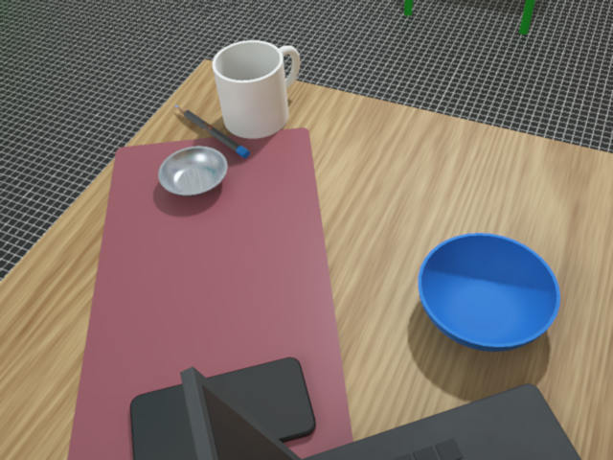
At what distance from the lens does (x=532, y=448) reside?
0.488 m

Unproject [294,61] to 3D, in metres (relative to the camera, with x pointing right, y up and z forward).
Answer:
(-0.015, 0.209, 0.780)

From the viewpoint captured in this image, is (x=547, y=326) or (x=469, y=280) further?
(x=469, y=280)

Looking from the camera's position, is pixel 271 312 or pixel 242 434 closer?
pixel 242 434

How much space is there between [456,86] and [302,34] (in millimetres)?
557

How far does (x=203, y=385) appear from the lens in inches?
13.77

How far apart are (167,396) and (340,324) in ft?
0.553

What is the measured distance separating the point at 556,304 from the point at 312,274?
0.227m

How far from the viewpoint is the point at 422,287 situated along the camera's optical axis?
575 mm

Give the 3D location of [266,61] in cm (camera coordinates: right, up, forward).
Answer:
(-4.9, 20.5, 76.6)

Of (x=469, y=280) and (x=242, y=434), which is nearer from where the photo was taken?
(x=242, y=434)

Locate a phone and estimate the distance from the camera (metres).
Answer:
[248,386], 0.541 metres

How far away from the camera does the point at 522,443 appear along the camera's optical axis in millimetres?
492

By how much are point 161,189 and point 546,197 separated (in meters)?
0.426

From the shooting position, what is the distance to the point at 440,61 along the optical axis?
6.317 ft

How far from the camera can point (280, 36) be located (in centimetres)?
206.8

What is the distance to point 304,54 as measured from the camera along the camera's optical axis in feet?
6.549

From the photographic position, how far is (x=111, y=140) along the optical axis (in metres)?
1.782
